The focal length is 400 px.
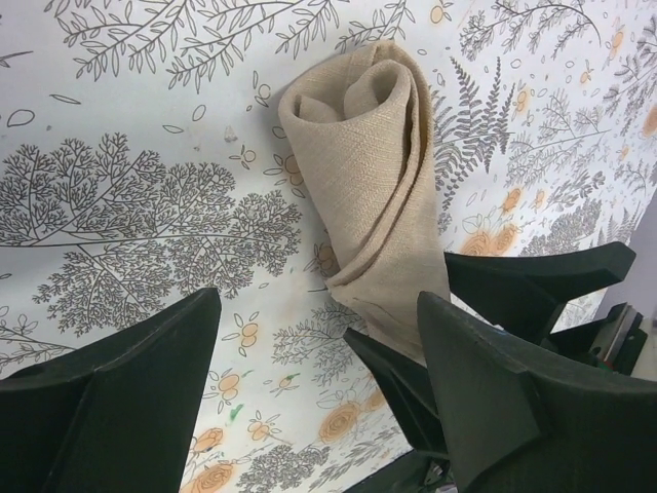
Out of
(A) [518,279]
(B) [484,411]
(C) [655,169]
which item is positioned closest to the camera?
(B) [484,411]

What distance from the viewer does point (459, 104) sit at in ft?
0.80

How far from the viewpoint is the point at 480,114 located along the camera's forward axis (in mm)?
259

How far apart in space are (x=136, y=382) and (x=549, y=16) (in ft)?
1.01

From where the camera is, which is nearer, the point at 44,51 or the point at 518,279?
the point at 44,51

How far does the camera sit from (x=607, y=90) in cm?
33.6

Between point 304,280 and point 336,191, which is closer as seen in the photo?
point 336,191

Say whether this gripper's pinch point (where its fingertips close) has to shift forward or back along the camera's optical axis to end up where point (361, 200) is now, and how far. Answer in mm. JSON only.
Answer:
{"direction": "forward", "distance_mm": 33}

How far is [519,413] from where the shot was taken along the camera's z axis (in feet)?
0.24

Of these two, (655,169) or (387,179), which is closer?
(387,179)

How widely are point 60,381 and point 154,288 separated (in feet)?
0.41

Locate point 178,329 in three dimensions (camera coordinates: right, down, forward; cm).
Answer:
(-3.8, 2.1, 10.8)

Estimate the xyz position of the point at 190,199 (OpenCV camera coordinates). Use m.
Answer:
(-0.057, -0.022, 0.175)

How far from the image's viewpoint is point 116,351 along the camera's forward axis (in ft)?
0.28

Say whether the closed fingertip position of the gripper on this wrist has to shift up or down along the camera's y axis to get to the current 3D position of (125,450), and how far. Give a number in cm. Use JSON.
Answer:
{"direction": "down", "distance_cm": 2.2}

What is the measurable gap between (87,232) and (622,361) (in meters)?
0.23

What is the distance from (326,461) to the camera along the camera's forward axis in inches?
13.41

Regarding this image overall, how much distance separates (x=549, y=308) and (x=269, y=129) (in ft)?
0.59

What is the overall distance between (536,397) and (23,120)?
0.16 metres

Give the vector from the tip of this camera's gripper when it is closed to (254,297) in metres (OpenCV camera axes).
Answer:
(-0.035, 0.008, 0.070)

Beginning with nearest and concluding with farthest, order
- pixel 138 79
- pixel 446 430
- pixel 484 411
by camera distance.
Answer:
1. pixel 484 411
2. pixel 446 430
3. pixel 138 79

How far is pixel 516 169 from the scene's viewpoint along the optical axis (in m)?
0.31

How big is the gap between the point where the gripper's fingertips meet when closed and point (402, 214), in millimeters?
69

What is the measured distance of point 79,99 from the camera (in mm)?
138

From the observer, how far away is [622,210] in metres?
0.48

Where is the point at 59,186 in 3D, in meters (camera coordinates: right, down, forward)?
(-0.095, -0.023, 0.145)

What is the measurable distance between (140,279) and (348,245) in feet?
0.32
